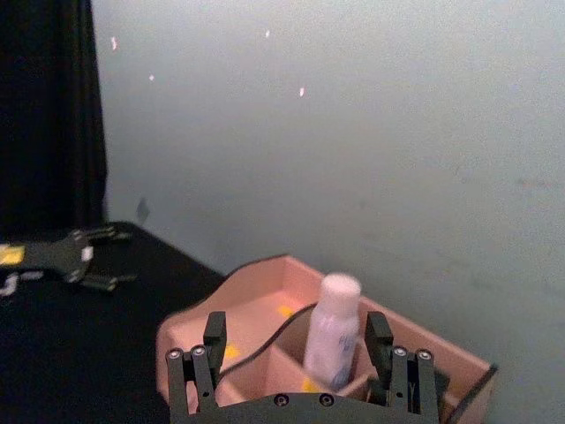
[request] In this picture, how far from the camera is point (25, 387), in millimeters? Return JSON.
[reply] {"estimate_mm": 393}
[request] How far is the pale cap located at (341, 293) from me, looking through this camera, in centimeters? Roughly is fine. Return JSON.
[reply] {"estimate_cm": 29}
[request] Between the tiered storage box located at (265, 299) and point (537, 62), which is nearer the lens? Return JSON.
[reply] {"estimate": "point (537, 62)"}
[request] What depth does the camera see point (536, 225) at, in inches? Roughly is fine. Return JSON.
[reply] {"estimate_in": 14}
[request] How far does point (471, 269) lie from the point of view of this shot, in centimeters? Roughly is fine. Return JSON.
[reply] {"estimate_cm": 39}
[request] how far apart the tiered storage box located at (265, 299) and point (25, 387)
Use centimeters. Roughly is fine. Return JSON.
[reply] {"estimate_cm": 29}
